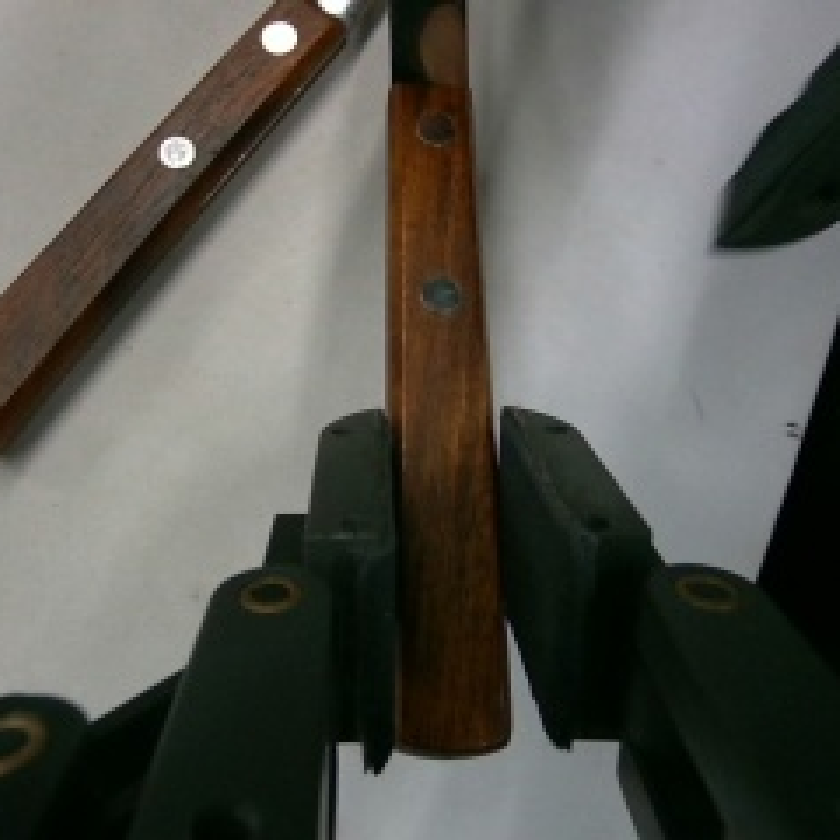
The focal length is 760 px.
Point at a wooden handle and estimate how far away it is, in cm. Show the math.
Location: (19, 351)
Opposite edges: (96, 194), (161, 253)
Size in pixels = sqrt((161 - 96)^2 + (253 - 194)^2) = 88 px
Real size: about 1.4 cm
Distance = focal length * real size / size in pixels = 760 * 1.4 / 88 = 12.1 cm
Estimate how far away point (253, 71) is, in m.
0.131
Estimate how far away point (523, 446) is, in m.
0.086
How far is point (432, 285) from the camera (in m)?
0.094
